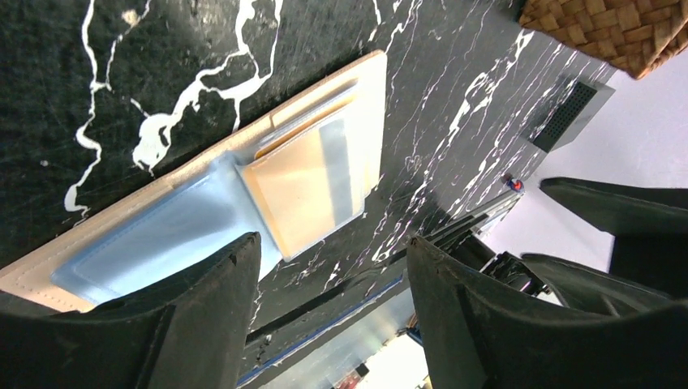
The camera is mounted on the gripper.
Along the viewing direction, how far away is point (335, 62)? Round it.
14 centimetres.
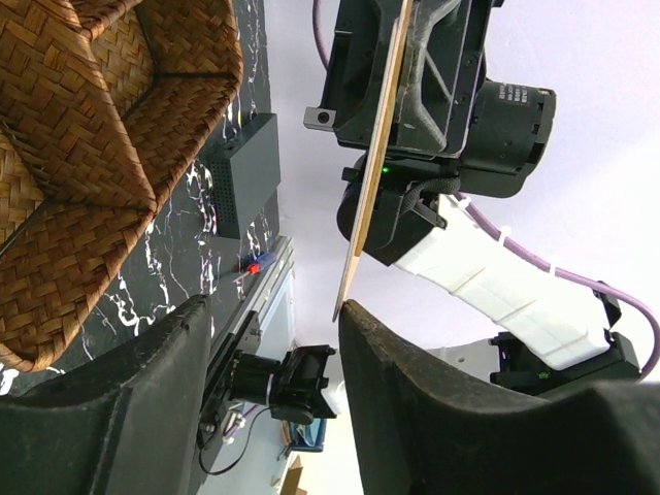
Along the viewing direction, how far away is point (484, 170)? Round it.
33 centimetres.
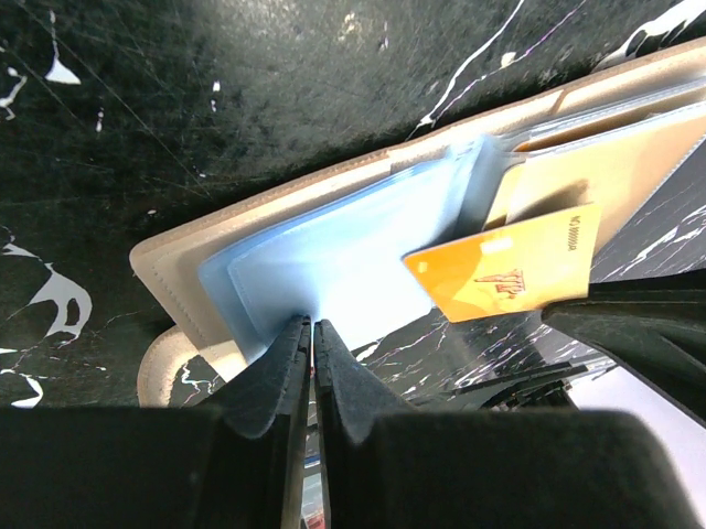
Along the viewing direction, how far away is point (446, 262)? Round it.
15 centimetres.
